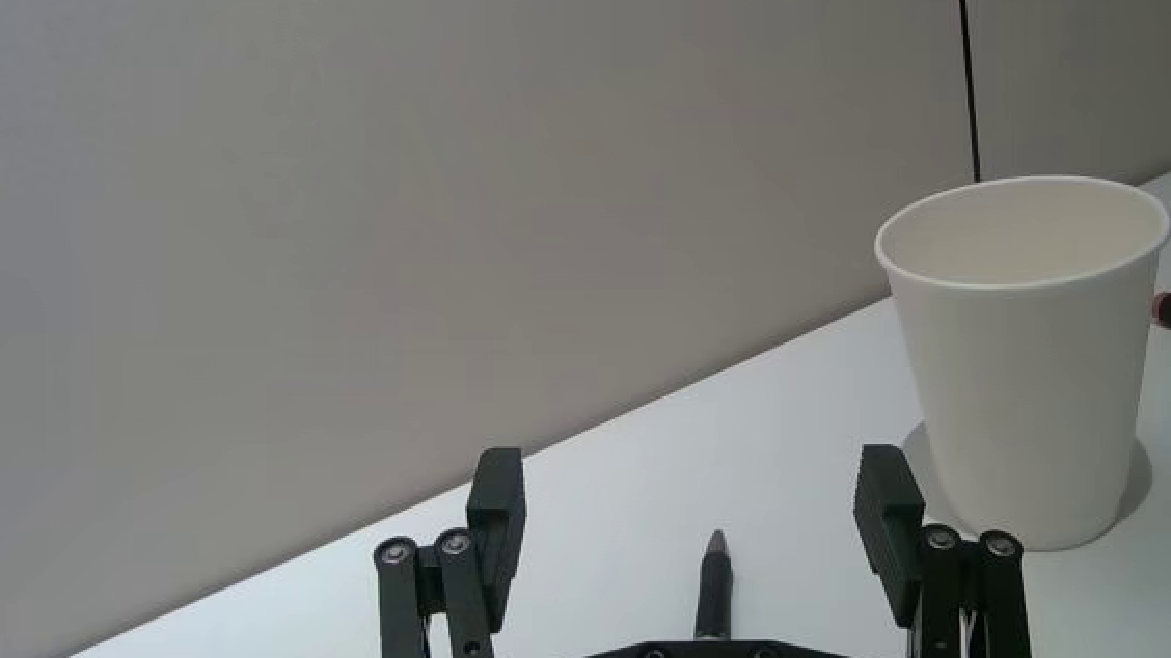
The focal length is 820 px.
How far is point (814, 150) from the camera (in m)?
0.440
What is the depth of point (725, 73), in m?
0.405
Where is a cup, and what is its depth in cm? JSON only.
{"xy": [1003, 414], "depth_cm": 26.3}
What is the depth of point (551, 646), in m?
0.305
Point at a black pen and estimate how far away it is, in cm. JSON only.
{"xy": [717, 571], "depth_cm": 30.4}
